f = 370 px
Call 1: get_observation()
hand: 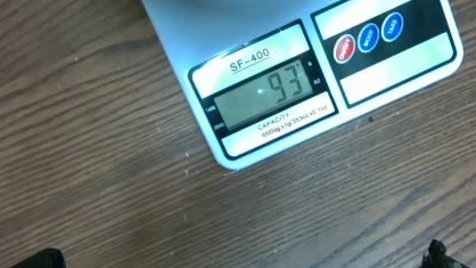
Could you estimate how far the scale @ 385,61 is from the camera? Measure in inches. 8.0 inches.
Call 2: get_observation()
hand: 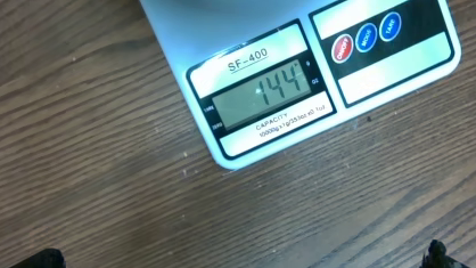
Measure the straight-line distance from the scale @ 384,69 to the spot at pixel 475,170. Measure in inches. 3.5 inches.
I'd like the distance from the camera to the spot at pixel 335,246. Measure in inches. 8.8 inches.
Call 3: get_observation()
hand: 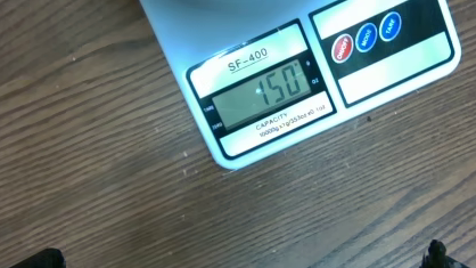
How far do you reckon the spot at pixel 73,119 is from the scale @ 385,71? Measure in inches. 7.3 inches.
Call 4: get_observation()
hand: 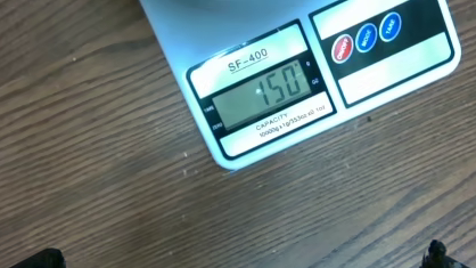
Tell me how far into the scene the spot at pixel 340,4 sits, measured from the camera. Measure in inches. 7.8 inches.
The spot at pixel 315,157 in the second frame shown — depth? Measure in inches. 8.8 inches.
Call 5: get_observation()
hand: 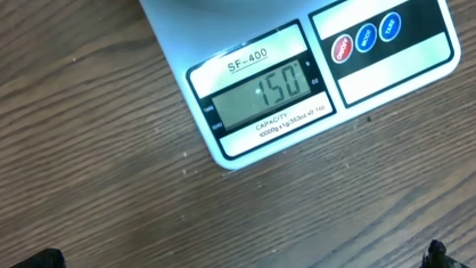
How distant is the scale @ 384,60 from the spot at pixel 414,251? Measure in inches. 4.7 inches.
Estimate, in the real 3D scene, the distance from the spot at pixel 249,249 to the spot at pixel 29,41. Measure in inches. 7.2 inches.
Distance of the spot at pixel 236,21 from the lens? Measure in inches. 7.9 inches.
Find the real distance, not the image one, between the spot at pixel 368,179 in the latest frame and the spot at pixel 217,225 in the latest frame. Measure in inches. 3.8 inches.
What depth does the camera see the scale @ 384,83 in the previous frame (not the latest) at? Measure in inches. 8.1 inches.
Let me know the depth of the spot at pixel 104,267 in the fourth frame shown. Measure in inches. 9.0 inches.
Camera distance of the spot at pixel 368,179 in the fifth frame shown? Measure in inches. 8.8 inches.
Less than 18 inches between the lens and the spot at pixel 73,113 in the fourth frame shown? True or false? True.
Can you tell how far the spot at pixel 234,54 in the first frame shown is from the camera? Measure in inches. 7.9 inches.
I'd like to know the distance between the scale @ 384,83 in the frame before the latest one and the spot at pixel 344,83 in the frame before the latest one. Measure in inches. 0.9 inches.
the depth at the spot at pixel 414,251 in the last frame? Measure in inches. 8.8 inches.
